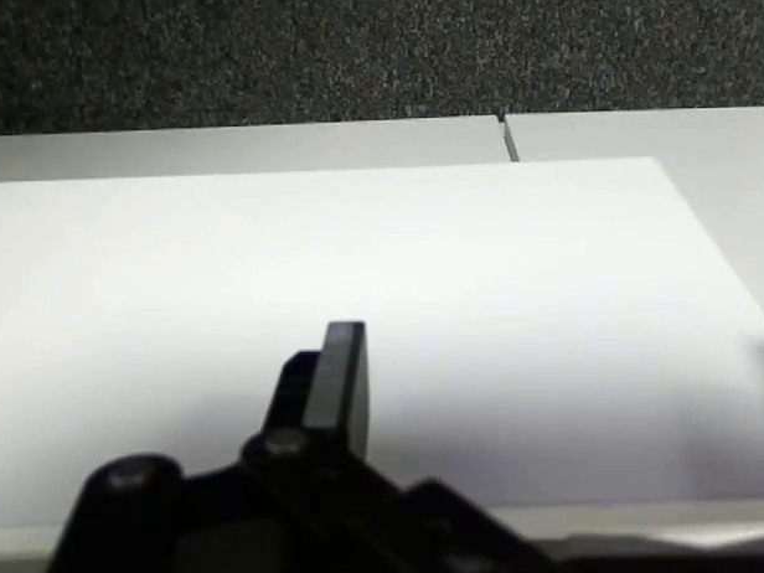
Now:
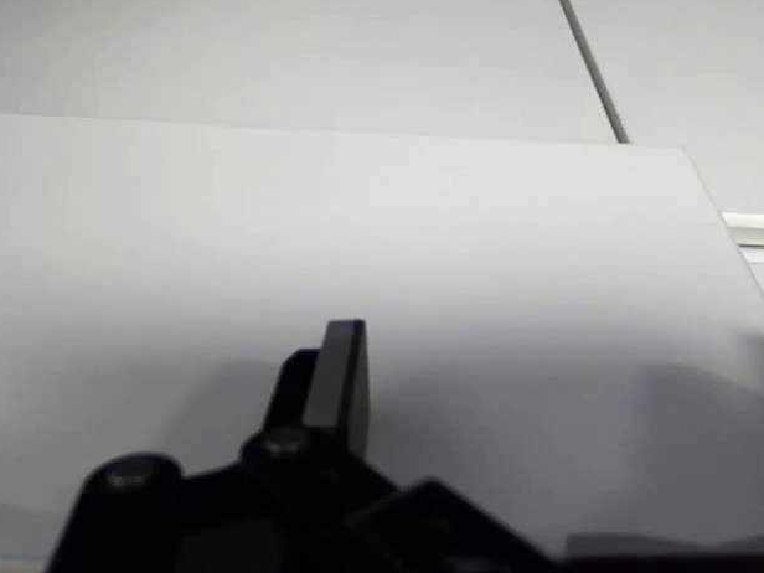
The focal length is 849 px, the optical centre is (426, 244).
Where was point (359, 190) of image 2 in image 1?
hidden
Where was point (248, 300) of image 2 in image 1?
out of view
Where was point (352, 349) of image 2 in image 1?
on the gripper
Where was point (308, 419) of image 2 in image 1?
on the gripper
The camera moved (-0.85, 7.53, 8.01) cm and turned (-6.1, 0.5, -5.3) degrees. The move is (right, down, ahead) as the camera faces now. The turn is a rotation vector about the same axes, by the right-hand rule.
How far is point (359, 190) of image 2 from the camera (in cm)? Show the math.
In image 1: hidden, so can't triangulate
Depth by eye: about 24.5 cm
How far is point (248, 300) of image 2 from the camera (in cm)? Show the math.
In image 1: out of view, so can't triangulate
Depth by eye: about 20.3 cm
